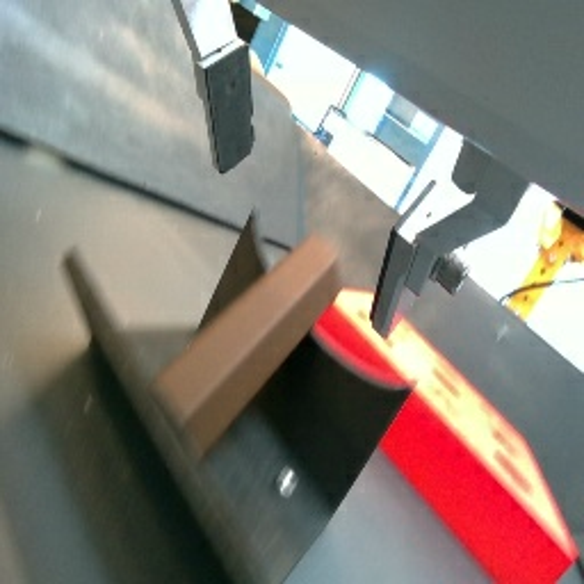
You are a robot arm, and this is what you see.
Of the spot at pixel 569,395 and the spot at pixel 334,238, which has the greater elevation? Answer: The spot at pixel 569,395
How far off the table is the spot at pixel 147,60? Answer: Around 0.082 metres
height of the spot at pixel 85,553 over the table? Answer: Around 0.000 metres
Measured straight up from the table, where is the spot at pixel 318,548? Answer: Around 0.000 metres
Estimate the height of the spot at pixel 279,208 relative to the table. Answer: Around 0.036 metres
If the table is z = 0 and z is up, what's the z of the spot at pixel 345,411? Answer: Around 0.043 metres
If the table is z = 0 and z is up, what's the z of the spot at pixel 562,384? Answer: Around 0.118 metres
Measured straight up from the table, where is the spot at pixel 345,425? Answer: Around 0.039 metres
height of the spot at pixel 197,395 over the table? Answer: Around 0.036 metres
